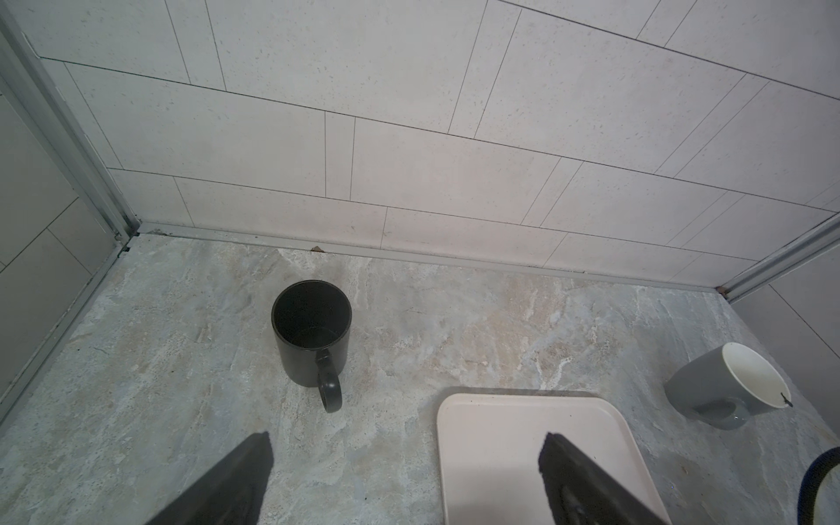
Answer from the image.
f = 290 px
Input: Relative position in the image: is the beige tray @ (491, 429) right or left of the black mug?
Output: right
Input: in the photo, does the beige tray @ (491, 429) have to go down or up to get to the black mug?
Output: up
